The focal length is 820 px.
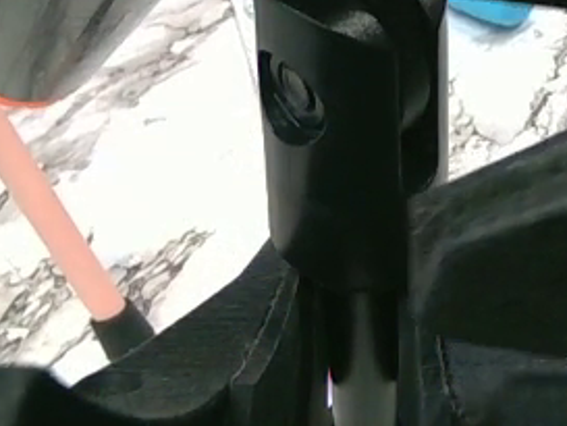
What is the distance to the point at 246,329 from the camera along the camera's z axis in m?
0.09

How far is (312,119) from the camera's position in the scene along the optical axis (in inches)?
3.57

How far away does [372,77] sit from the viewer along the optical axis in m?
0.08

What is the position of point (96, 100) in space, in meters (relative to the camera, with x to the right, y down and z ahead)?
(-0.098, -0.061, 0.450)

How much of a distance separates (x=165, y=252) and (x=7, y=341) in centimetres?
7.2

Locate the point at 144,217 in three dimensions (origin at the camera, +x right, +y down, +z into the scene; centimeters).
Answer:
(-6.3, 0.1, 39.5)

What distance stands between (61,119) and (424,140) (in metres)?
0.38

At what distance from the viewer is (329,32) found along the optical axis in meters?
0.08

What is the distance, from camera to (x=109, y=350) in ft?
1.09

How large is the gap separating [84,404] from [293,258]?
0.205 ft

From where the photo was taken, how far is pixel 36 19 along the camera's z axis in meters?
0.12

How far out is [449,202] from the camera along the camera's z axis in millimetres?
73

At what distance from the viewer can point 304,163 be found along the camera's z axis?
94 millimetres

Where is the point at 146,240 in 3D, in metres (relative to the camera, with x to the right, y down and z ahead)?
(-0.061, 0.011, 0.386)

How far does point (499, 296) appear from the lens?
70 mm

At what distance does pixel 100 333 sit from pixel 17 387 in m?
0.30

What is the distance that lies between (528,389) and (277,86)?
0.207ft

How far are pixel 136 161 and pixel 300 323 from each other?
1.084 feet
